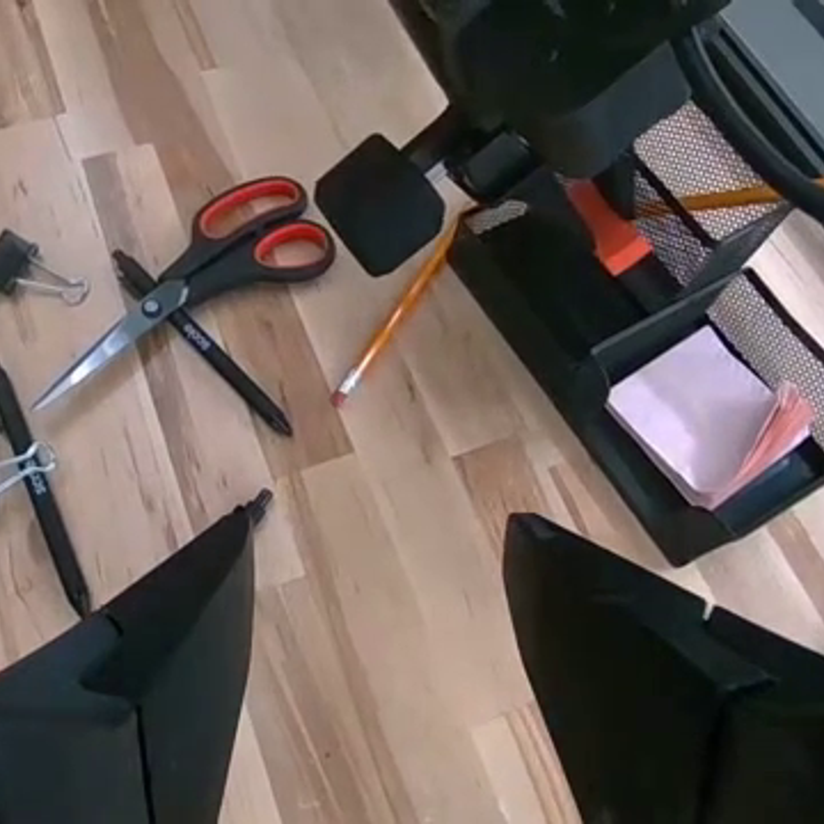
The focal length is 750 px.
Operator: Sorting the image centre and the scissors by x ascending, which comes first, the object or the centre?
Robot: the object
Operator: Sorting the image centre and the scissors by x descending, which comes first, the object or the centre?
Robot: the centre
